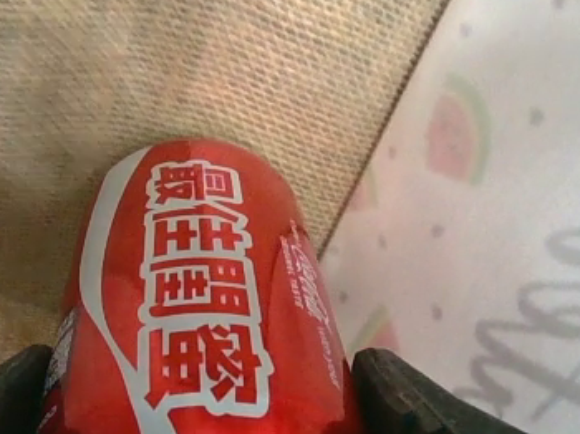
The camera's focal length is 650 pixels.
The spot at pixel <355, 401> has a depth from the camera of 12.4 centimetres.
In camera coordinates, the spot at pixel <257, 209> has a depth of 15.6 centimetres.
Taking depth into account, the spot at pixel <14, 85> and the spot at pixel <426, 20> are 11.1 centimetres apart.
distance from the spot at pixel <343, 68> to the spot at pixel <257, 209> is roughly 5.4 centimetres
The estimated depth of the spot at pixel <343, 68> from the camera is 18.6 centimetres.
From the viewpoint of this photo, the spot at pixel <355, 12> is 17.8 centimetres away.
